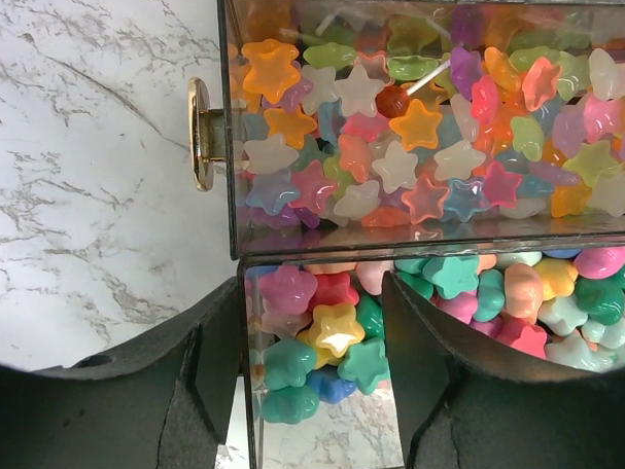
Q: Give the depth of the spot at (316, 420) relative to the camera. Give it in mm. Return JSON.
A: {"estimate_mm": 202}
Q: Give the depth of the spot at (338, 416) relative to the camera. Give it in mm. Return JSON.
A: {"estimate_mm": 203}
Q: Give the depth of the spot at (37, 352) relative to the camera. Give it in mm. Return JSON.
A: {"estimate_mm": 184}
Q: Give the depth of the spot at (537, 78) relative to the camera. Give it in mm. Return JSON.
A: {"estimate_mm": 170}
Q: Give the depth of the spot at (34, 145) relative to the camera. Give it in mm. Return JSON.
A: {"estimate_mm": 172}
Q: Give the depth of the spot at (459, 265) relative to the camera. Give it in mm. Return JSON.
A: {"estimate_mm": 173}
